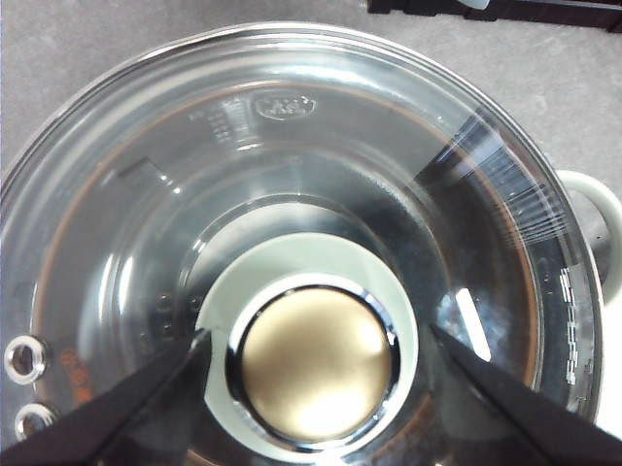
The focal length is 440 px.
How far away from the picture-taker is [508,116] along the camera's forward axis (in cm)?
18.4

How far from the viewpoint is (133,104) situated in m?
0.172

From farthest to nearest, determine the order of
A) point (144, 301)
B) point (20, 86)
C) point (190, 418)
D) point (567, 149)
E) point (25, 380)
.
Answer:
point (567, 149) > point (20, 86) > point (144, 301) > point (25, 380) > point (190, 418)

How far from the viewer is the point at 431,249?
271 millimetres

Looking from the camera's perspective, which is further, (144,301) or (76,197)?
(144,301)

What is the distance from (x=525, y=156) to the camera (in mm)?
185

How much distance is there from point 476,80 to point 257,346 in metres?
0.296

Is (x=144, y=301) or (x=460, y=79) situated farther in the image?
(x=144, y=301)

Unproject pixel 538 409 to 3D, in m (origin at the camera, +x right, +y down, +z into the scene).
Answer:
(0.039, 0.032, 0.081)

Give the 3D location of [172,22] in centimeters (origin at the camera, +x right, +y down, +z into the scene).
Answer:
(-10.7, -14.9, 31.6)

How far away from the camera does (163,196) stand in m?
0.216

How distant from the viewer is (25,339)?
16.2cm

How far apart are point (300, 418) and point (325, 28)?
0.472 feet

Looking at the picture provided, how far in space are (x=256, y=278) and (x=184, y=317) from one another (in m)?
0.157

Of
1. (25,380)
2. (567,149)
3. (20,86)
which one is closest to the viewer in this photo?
(25,380)

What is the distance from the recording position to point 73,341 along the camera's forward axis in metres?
0.178

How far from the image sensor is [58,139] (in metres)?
0.166

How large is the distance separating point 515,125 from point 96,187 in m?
0.173

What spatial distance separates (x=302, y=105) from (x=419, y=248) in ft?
0.410

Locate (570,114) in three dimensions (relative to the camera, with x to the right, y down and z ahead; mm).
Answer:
(188, -91, 339)

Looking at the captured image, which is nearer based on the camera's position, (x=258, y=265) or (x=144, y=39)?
(x=258, y=265)

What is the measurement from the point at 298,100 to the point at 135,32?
190 millimetres

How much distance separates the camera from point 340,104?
0.196 meters
